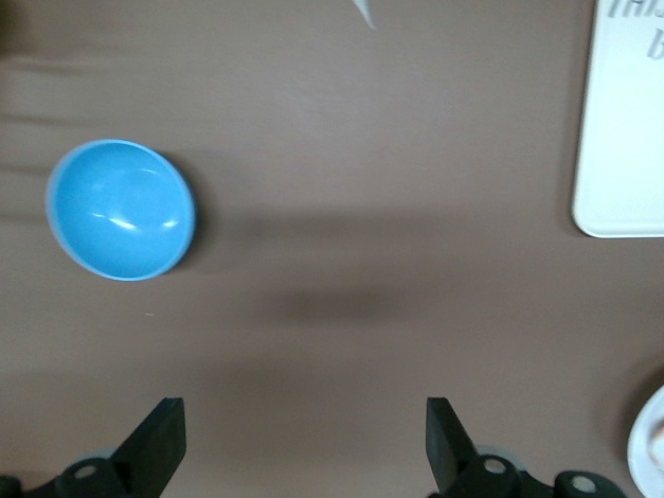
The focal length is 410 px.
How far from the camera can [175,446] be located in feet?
0.461

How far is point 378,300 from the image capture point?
0.461 metres

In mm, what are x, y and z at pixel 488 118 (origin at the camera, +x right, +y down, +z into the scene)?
(161, -134, 419)

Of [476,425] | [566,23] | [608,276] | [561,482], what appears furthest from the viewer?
[476,425]

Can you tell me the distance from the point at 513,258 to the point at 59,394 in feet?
1.811

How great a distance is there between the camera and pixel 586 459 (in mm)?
507

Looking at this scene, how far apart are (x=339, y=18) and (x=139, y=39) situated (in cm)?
19.8

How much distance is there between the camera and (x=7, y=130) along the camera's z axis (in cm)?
42.0

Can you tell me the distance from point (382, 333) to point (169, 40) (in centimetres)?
37.8

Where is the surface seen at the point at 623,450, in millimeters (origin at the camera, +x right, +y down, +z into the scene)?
(363, 252, 505)

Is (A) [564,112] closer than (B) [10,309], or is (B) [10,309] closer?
(A) [564,112]

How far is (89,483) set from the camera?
0.098 metres

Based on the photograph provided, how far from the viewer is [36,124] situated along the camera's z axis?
0.419 metres

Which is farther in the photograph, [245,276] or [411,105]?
[245,276]

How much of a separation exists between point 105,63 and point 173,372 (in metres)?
0.340

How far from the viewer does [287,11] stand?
15.63 inches

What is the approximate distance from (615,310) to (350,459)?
360 mm

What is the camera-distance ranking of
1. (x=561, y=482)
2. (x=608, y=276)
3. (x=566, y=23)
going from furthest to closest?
(x=608, y=276) → (x=566, y=23) → (x=561, y=482)

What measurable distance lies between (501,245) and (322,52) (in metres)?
0.276

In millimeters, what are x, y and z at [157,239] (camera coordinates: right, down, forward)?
(-183, -9, 429)

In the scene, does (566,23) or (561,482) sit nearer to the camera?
(561,482)

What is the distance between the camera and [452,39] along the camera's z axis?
0.403 metres

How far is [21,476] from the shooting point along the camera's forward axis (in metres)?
0.511
